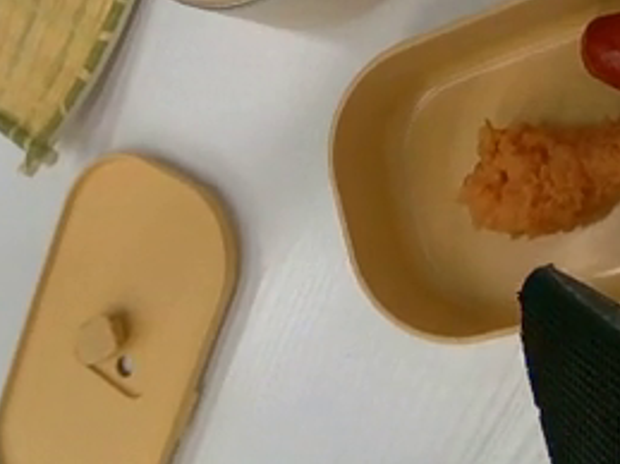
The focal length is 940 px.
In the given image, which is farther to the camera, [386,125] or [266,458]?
[266,458]

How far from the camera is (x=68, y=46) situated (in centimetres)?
44.2

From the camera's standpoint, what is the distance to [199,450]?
0.415 m

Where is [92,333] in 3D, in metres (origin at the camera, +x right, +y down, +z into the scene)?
(-0.101, 0.047, 0.434)

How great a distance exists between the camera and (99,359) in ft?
1.415

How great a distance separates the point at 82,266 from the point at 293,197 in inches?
4.68

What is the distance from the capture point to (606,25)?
0.298 metres

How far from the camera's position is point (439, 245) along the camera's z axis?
0.351 m

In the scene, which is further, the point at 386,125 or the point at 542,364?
the point at 386,125

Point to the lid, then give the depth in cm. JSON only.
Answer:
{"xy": [142, 245], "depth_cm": 42.4}

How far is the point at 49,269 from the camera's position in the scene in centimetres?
45.3

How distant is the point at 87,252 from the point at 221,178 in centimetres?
8.2

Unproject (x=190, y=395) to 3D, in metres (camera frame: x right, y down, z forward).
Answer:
(-0.052, 0.070, 0.408)

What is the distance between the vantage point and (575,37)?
0.323 meters

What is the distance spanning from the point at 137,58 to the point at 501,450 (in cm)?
23.4

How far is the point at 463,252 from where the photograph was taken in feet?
1.142

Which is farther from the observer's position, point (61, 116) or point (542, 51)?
point (61, 116)

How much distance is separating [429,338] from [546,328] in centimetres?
17.2
